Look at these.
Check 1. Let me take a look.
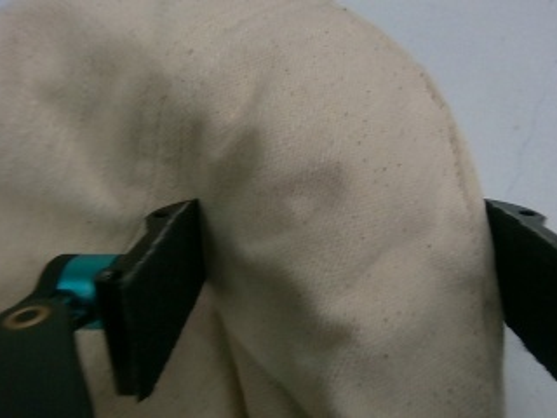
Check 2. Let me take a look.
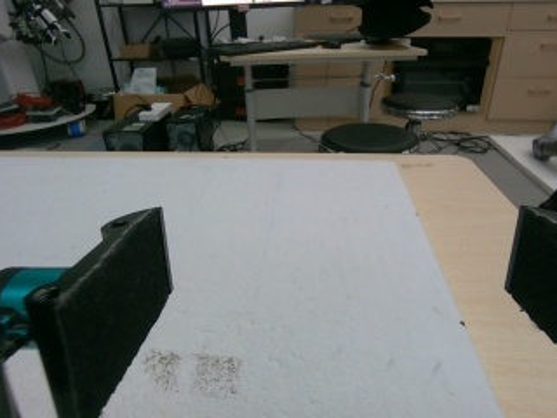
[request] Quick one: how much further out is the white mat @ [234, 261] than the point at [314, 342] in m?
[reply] by 0.067 meters
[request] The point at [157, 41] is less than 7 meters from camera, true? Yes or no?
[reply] yes
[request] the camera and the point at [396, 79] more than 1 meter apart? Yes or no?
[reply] yes
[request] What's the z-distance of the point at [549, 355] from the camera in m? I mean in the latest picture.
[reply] I'd say 0.200 meters.
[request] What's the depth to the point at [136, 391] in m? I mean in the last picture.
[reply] It's 0.184 meters away.
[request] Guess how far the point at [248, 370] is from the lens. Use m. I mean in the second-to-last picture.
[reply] Around 0.083 meters.
